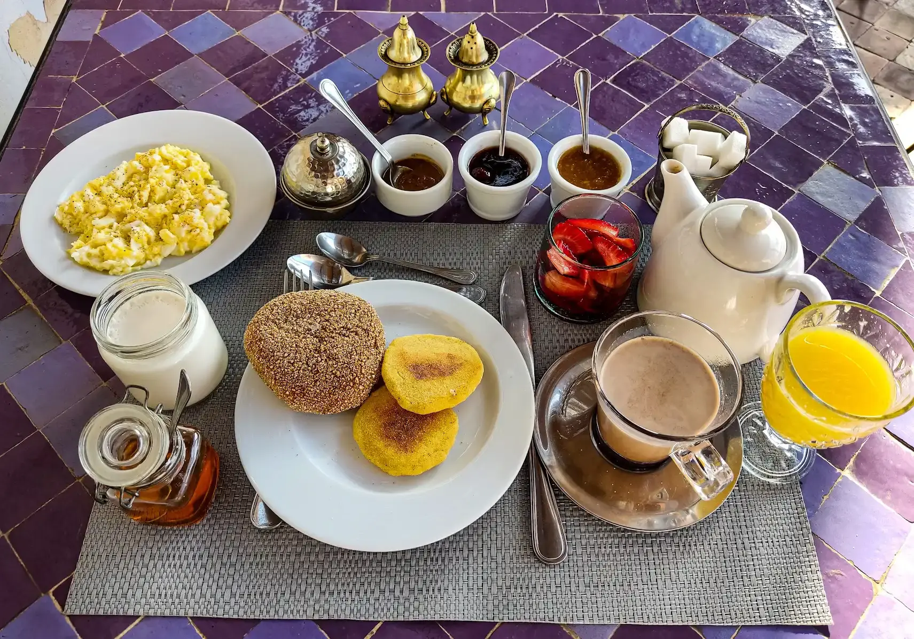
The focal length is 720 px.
From the image, the width of the white plate at <358, 488> is estimated at 0.202 meters.
Width-wise, the metal saucer comes in at 0.143 meters.
Along its longest axis, the teaspoon at <344, 277> measures 0.166 meters.
Measured along its longest side, the gray woven placemat is about 0.486 meters.
In the real world, the longest dimension of the butter knife is about 0.211 meters.
